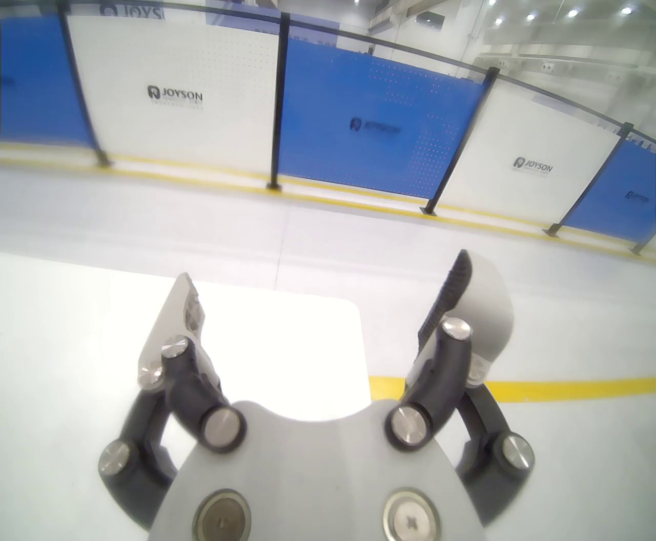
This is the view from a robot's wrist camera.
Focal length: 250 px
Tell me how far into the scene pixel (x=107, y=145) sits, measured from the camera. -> 1.84m
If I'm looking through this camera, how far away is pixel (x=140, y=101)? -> 1.66m
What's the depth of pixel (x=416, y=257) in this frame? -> 1.70m
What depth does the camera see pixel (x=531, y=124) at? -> 1.88m
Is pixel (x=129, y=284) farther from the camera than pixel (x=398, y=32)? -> no
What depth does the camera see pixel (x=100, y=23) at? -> 1.34m
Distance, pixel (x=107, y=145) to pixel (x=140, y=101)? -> 0.50m
